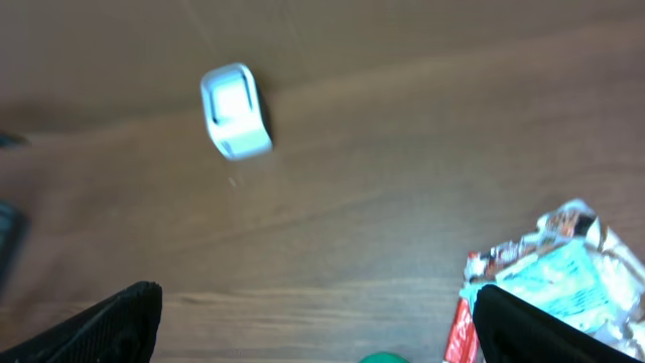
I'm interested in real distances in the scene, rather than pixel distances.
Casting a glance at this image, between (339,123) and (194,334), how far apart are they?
380mm

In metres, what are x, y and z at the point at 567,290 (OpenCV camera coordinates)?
(0.246, 0.110, 0.321)

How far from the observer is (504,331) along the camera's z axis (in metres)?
0.080

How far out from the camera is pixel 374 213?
0.452m

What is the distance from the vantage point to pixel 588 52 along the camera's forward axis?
481 millimetres

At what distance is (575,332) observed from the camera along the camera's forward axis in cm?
6.5

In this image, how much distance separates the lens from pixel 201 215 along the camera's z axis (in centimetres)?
53.3

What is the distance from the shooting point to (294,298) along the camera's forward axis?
0.425 meters

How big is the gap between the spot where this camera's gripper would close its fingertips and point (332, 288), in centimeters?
34.0

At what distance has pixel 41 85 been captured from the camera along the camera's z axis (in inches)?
26.23

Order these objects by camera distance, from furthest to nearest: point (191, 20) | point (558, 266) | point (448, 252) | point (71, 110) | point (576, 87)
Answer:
1. point (71, 110)
2. point (191, 20)
3. point (576, 87)
4. point (448, 252)
5. point (558, 266)

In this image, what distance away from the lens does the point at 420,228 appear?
16.70 inches

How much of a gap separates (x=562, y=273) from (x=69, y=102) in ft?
3.017

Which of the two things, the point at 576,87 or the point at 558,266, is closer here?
the point at 558,266

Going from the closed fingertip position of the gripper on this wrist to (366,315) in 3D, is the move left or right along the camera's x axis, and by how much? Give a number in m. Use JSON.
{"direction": "right", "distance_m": 0.056}

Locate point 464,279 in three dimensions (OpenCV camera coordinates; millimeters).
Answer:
(168, 116, 379)

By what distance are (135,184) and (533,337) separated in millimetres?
671

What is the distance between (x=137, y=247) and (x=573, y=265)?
594mm

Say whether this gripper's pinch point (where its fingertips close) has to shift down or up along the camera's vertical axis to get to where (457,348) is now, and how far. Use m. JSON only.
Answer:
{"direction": "down", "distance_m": 0.143}

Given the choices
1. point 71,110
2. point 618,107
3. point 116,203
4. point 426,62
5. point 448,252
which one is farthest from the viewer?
point 71,110

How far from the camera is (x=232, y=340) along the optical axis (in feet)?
1.381

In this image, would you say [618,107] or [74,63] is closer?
[618,107]

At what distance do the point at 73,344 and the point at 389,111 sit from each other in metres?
0.515

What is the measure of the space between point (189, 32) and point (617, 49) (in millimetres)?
654

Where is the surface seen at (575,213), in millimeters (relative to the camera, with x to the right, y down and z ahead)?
(273, 35, 345)

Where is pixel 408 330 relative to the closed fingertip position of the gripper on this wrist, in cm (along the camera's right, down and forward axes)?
(10.2, 13.6, 27.7)

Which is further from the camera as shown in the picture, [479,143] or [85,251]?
[85,251]
